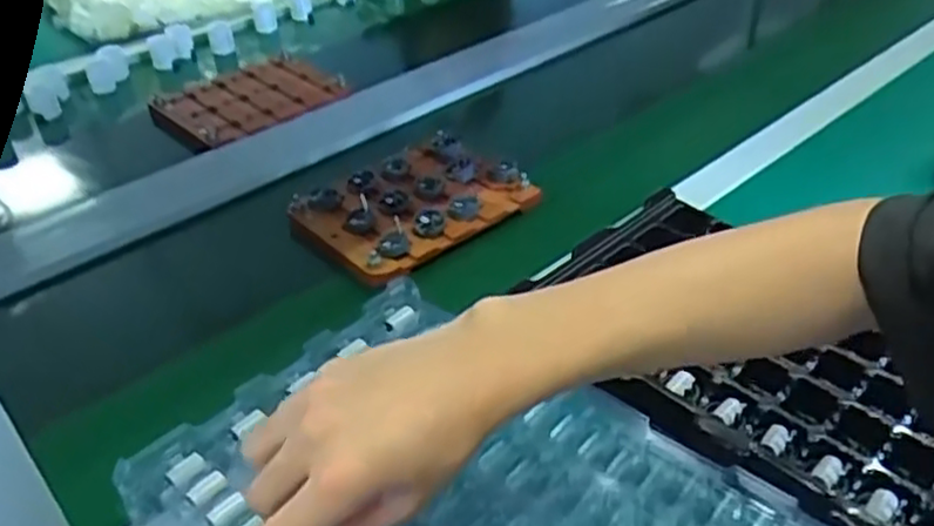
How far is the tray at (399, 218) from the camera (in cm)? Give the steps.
Endpoints: (318, 250), (514, 164)
Actual size ≈ 19.8 cm
Size in the image = sqrt((514 - 318)^2 + (250 - 164)^2) = 214 px
Focal length ≈ 790 px
Distance = focal length * actual size / size in the image = 790 * 19.8 / 214 = 73.1 cm
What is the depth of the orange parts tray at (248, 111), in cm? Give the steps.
Endpoints: (166, 132), (336, 75)
Actual size ≈ 21.3 cm
Size in the image = sqrt((336 - 166)^2 + (132 - 75)^2) = 179 px
Distance = focal length * actual size / size in the image = 790 * 21.3 / 179 = 94.0 cm
